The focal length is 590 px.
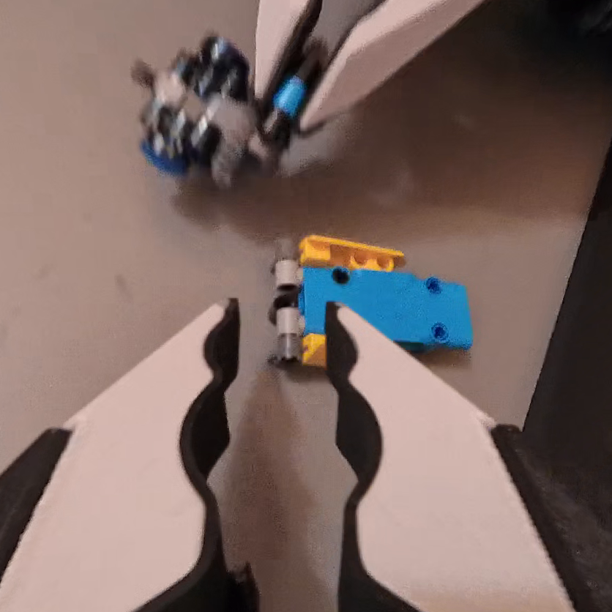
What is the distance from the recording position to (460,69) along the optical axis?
0.264 m

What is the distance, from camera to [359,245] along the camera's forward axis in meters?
0.192

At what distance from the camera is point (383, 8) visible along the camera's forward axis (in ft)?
0.497

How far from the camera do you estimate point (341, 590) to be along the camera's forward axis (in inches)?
3.22

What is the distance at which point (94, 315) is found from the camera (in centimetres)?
17.4

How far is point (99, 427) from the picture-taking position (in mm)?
91

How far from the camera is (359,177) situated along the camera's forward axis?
22.4 centimetres

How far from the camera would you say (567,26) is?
11.74 inches

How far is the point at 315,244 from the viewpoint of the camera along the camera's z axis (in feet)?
0.613
